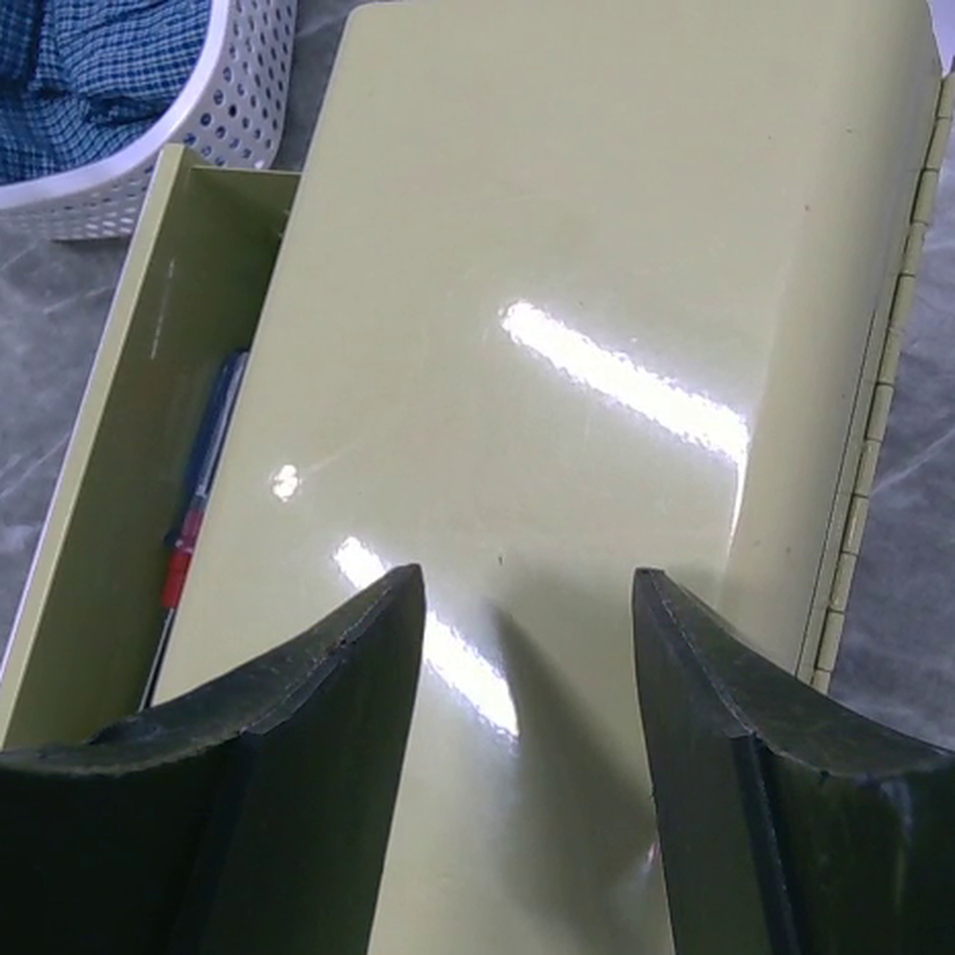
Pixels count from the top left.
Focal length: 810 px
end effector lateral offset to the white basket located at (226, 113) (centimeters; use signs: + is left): 15
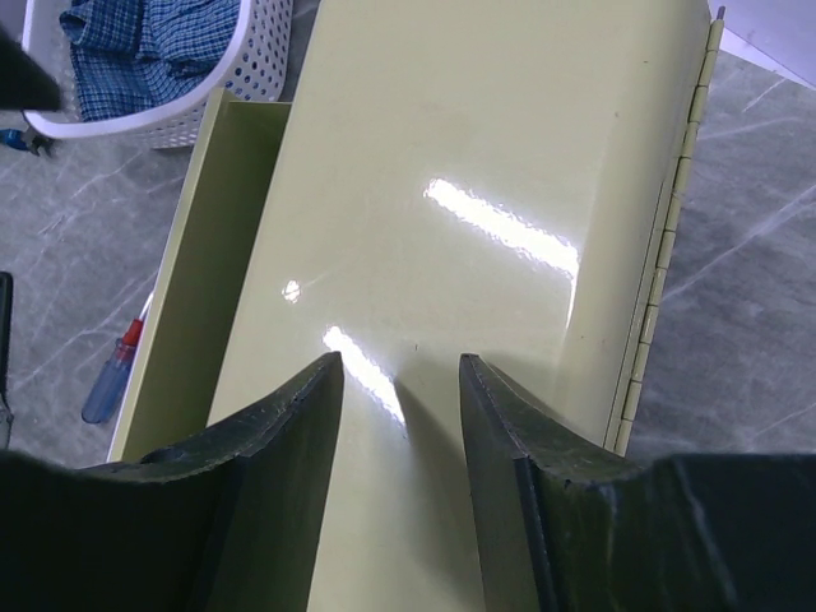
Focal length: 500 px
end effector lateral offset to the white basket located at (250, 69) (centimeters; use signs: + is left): 13
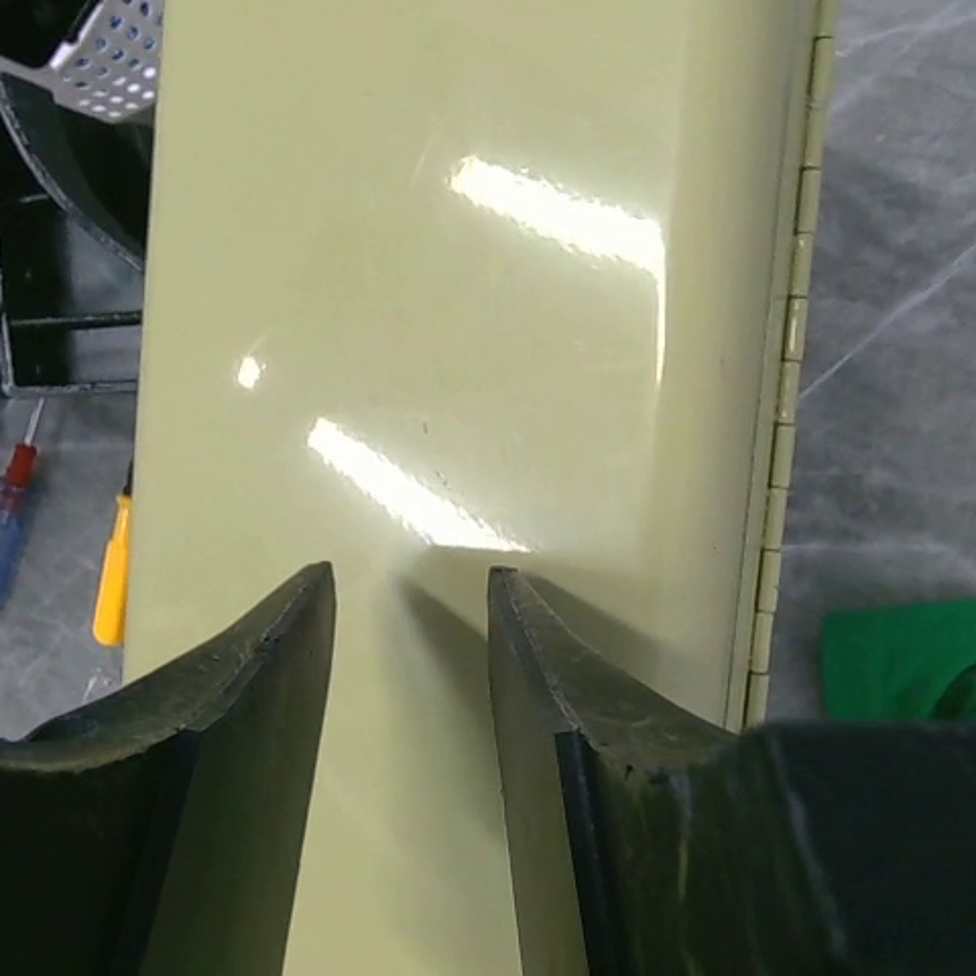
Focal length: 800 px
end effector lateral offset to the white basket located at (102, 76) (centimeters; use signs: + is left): 15
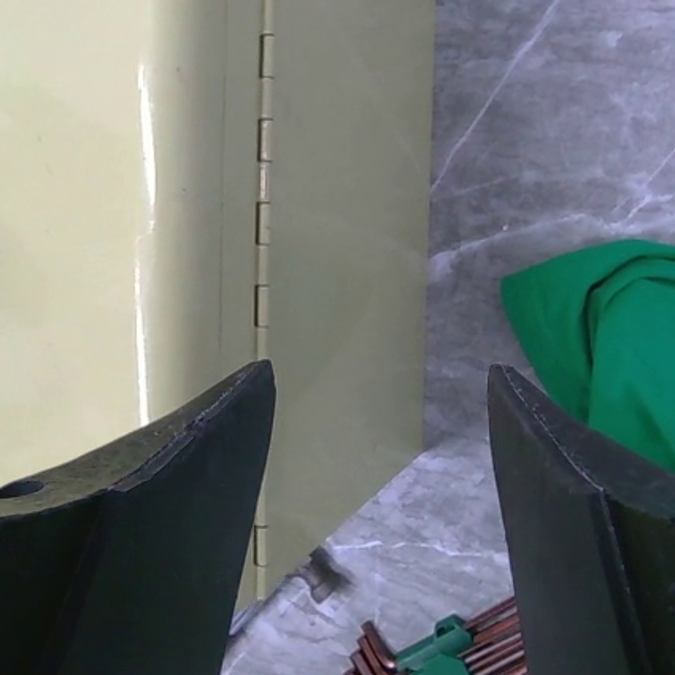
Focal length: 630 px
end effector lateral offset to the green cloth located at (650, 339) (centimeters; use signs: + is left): -11
